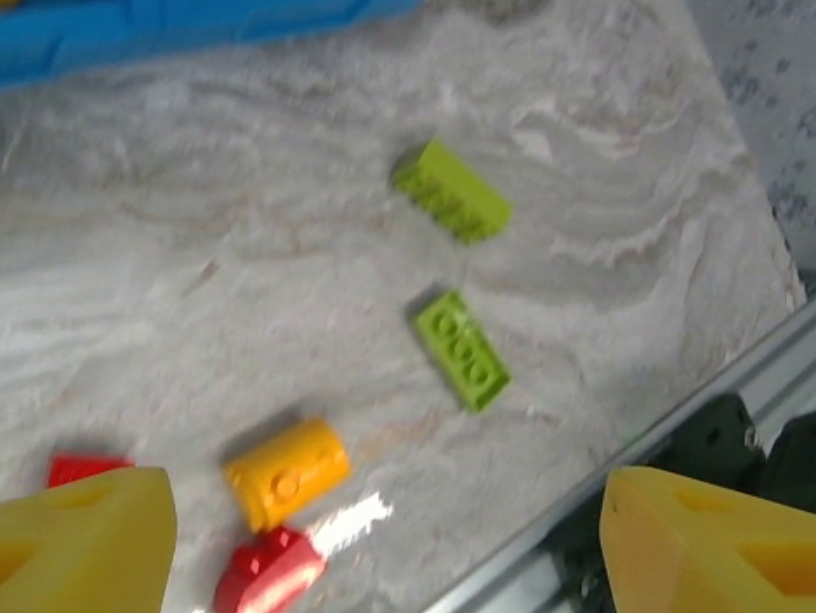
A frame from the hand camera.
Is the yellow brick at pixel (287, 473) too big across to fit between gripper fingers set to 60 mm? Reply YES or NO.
NO
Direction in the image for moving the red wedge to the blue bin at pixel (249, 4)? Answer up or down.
Up
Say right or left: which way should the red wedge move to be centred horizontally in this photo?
Right
